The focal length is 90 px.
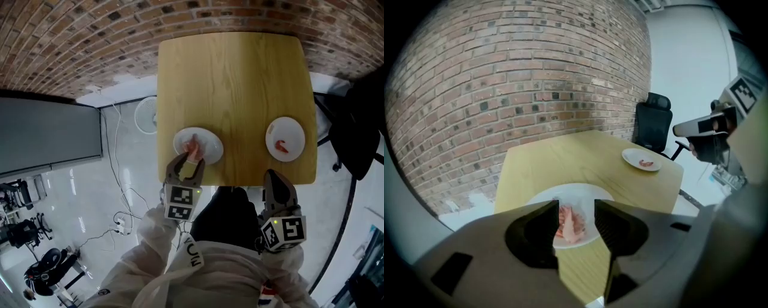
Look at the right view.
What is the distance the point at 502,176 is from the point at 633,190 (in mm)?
391

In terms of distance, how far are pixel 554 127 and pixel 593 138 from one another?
0.815 feet

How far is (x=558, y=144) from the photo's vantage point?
45.6 cm

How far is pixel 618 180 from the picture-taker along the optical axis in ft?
0.750

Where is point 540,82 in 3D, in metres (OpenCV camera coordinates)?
(-0.189, -0.374, 0.390)

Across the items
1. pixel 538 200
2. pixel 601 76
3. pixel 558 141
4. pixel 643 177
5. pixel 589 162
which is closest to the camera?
pixel 538 200

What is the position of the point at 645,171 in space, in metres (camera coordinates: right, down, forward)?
(0.223, 0.056, 0.247)

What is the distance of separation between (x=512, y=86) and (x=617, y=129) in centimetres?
91.9

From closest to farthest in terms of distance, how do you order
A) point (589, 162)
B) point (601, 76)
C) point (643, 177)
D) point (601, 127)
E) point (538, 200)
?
point (538, 200), point (643, 177), point (589, 162), point (601, 76), point (601, 127)

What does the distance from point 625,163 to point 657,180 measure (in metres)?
0.116

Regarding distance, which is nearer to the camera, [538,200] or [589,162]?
[538,200]

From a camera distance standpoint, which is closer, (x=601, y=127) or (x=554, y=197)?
(x=554, y=197)

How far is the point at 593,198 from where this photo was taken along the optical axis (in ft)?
0.587

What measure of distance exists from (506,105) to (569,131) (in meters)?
0.400

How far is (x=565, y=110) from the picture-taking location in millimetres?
529

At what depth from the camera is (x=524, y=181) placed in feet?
0.762

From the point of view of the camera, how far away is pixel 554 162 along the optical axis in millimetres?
314

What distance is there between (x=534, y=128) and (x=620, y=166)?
0.476 m

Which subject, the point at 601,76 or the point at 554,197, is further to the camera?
the point at 601,76

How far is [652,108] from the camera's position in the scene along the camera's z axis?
0.820m

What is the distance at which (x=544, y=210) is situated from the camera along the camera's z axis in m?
0.069

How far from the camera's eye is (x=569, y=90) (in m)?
0.485

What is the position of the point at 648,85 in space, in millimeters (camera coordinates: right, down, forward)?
(969, -922, 850)
